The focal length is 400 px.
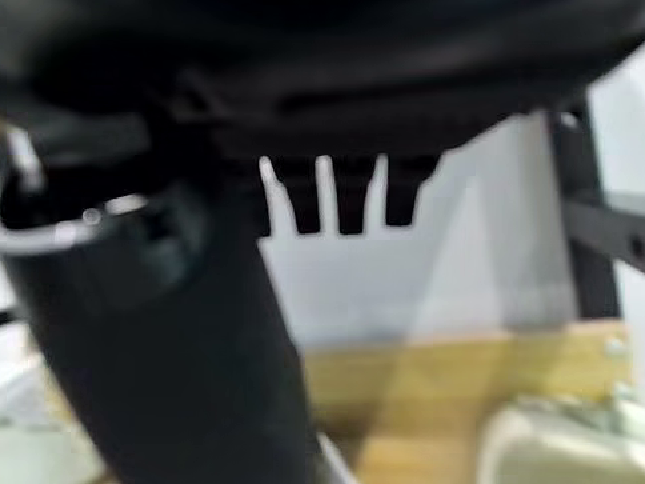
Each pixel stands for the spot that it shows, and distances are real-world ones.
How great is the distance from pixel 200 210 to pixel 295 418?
0.053 m

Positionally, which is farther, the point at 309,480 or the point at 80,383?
the point at 309,480

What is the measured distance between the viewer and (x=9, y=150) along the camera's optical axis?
174 millimetres

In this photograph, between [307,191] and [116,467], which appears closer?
[116,467]

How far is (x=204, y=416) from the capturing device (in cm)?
7.4

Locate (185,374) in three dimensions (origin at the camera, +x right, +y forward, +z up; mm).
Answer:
(-23, 70, -22)

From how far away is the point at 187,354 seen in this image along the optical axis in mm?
69

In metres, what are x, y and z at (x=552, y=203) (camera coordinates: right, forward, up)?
(0.164, 0.272, 0.028)

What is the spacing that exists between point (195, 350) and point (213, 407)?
13 millimetres

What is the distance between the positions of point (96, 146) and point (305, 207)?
80mm

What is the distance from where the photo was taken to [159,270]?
2.47 inches

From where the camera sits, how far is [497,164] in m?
0.282

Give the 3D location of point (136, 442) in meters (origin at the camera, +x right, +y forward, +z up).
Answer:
(-0.034, 0.075, -0.036)

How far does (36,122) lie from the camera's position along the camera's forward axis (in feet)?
0.195

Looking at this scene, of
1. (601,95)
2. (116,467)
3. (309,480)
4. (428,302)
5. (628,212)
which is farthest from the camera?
(428,302)

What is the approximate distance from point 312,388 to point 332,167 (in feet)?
0.827

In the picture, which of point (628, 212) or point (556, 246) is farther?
point (556, 246)

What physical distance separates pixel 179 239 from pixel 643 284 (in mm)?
304

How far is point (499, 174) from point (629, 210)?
0.142 m

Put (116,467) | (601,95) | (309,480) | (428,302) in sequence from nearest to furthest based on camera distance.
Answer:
(116,467)
(309,480)
(601,95)
(428,302)

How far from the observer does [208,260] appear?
6.7 centimetres

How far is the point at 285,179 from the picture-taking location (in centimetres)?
11.1

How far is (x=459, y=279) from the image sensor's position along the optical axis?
30.9 centimetres
